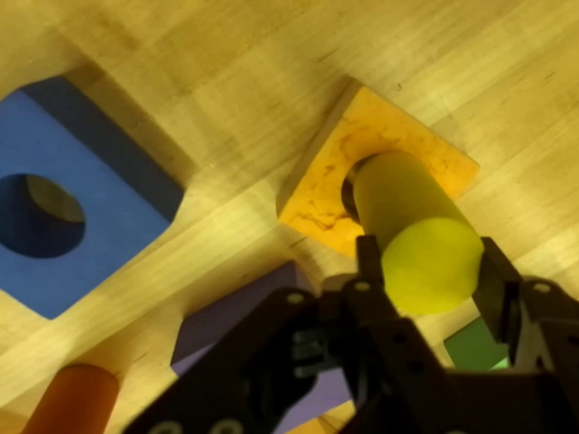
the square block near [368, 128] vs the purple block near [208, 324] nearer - the square block
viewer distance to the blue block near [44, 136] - 0.17 m
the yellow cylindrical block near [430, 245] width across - 0.03 m
